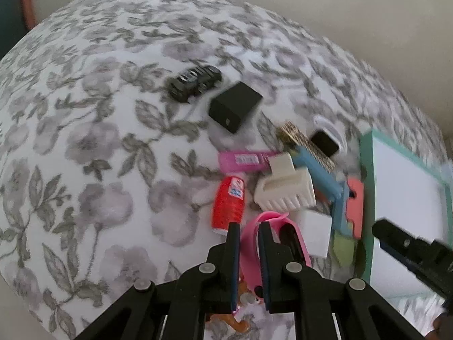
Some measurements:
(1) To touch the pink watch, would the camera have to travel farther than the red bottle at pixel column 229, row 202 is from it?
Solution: No.
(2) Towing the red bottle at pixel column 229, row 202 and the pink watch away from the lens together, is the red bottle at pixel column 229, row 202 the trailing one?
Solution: No.
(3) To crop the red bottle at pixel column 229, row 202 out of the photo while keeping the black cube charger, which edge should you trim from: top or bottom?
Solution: Bottom.
